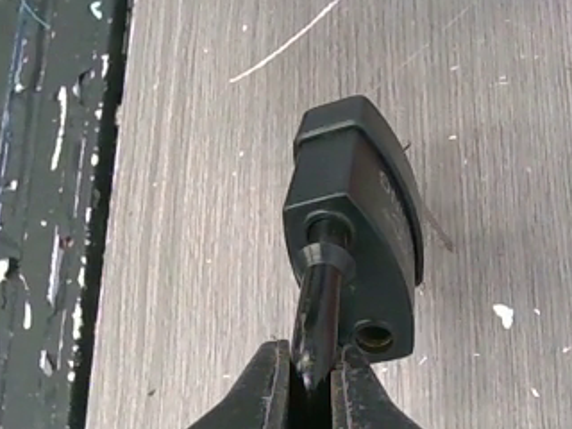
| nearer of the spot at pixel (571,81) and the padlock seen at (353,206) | padlock seen at (353,206) |
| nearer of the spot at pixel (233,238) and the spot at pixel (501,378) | spot at pixel (501,378) |
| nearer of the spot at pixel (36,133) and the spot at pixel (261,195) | spot at pixel (261,195) |
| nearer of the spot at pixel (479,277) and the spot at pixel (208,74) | spot at pixel (479,277) |
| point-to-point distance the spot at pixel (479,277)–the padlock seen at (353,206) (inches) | 5.9 |
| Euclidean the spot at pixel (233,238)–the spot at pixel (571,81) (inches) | 6.5 |
